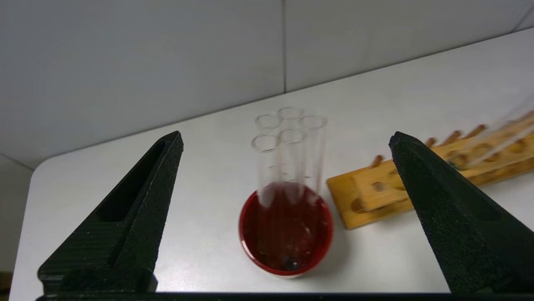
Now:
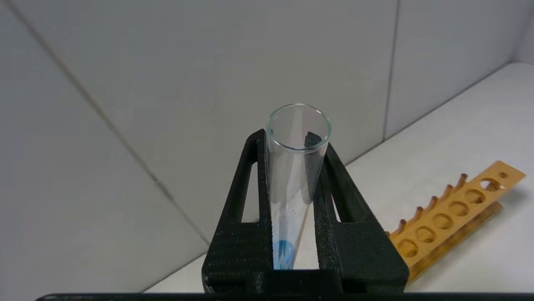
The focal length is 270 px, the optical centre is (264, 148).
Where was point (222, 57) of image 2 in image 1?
out of view
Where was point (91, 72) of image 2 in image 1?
out of view
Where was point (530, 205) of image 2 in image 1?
out of view
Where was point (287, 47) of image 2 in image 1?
out of view
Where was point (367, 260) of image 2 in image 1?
on the gripper
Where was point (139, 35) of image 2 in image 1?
out of view
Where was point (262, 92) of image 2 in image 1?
out of view
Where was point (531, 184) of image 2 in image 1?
out of view
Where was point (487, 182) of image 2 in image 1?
out of view
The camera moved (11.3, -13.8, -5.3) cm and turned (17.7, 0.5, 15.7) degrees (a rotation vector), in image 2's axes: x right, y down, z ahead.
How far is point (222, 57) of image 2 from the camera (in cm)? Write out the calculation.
In image 1: out of view, so can't triangulate
Depth by eye ≈ 29.9 cm
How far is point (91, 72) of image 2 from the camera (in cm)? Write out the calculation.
In image 1: out of view, so can't triangulate
Depth by eye ≈ 24.8 cm
